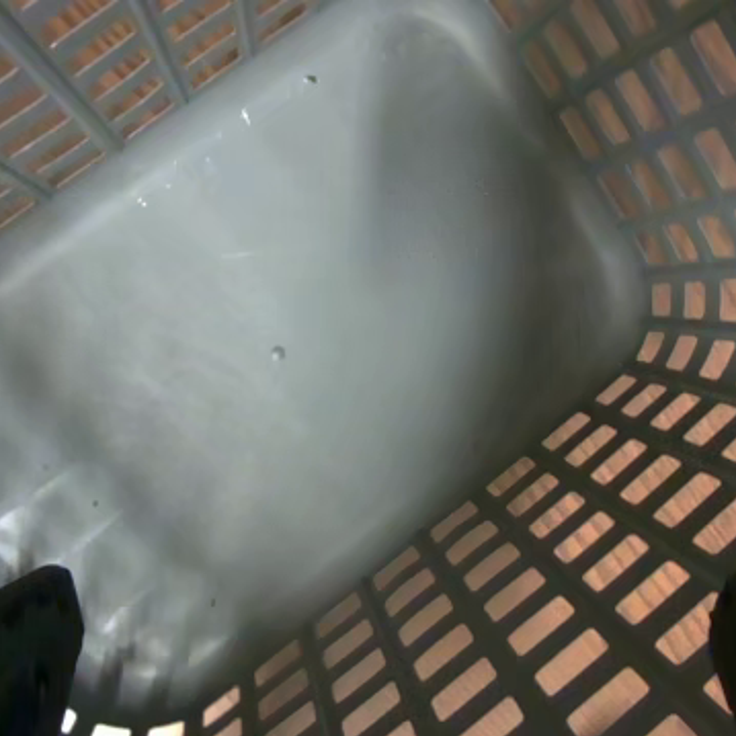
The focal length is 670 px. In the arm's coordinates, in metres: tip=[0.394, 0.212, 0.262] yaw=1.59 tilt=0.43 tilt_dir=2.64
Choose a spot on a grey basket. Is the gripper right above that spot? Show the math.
Grey basket: at (265, 349)
Going straight down, the gripper lands at: (278, 393)
Gap right in the picture ≈ -0.007 m
Gap up in the picture ≈ 0.023 m
Picture right, in the arm's axes = (cos(yaw), sin(yaw)) = (cos(1.59), sin(1.59)) = (-0.019, 1.000)
Picture up, in the arm's axes = (-sin(yaw), cos(yaw)) = (-1.000, -0.019)
Move = gap right · picture right + gap up · picture up = -0.007 · (-0.019, 1.000) + 0.023 · (-1.000, -0.019) = (-0.023, -0.007) m
Target = tip + move = (0.394, 0.212) + (-0.023, -0.007) = (0.371, 0.205) m
Length of the move = √((-0.023)² + (-0.007)²) = 0.024 m
Lined up (within 0.02 m)? 0.024 ≥ 0.02, so no
